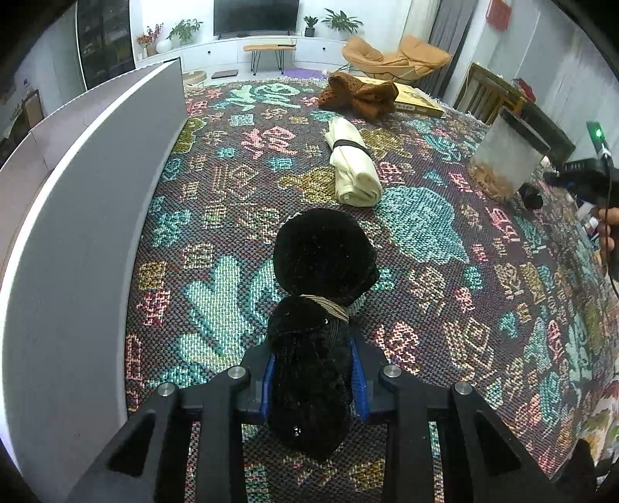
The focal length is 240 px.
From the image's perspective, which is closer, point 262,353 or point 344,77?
point 262,353

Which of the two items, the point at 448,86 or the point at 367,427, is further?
the point at 448,86

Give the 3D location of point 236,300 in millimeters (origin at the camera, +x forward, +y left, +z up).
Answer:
(142, 47, -21)

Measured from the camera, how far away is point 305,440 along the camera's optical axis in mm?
80

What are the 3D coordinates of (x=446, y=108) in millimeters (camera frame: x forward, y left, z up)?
(415, -323, 382)

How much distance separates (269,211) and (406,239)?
0.365ft

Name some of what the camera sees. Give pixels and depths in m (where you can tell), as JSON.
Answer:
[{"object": "cream rolled cloth", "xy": [354, 170], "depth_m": 0.167}, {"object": "patterned rug", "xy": [464, 310], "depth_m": 0.157}, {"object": "grey board", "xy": [77, 217]}]

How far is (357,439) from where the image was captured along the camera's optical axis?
10.9 centimetres

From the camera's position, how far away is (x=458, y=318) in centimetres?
15.4

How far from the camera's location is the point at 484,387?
127mm

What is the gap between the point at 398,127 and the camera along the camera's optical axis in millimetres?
292

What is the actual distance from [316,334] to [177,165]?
0.215 metres

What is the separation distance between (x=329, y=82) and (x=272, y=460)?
1.277 feet

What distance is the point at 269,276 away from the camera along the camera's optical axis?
0.153 metres

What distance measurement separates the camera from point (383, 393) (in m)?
0.071

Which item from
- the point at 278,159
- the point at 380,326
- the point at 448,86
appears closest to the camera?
the point at 380,326

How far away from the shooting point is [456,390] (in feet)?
0.211

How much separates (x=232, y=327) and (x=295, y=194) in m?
0.117
